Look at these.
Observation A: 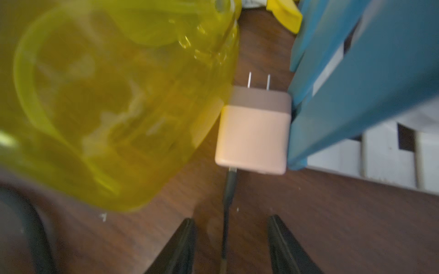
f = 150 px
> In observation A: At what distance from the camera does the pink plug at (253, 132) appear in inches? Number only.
3.5
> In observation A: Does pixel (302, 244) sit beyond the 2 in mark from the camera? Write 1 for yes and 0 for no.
1
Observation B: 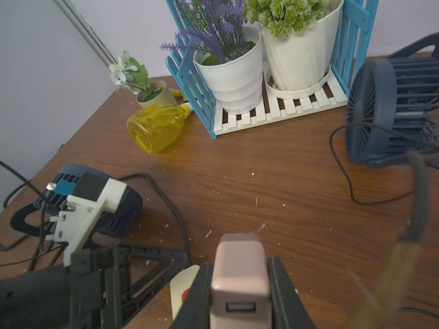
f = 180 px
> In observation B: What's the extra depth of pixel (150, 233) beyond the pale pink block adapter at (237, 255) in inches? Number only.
10.1
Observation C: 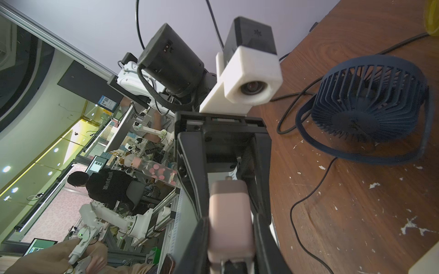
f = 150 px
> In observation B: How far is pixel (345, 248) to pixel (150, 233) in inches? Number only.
12.1
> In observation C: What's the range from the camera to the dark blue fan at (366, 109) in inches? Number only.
8.0
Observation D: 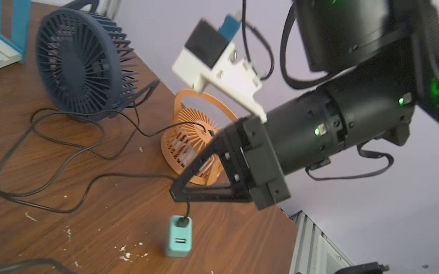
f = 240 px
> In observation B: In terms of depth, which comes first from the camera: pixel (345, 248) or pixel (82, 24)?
pixel (345, 248)
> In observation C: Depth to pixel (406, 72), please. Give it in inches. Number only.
6.9
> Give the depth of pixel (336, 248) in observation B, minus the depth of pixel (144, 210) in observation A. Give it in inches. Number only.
4.7
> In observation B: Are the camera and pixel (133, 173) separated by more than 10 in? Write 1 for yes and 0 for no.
1
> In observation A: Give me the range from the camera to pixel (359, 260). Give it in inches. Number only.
3.6
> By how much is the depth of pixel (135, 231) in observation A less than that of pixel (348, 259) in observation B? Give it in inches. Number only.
4.4
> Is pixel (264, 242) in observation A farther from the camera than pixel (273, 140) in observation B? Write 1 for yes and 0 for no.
0
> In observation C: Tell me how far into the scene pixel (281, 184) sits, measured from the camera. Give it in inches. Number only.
14.4
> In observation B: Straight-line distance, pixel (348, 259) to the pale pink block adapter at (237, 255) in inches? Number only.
8.2
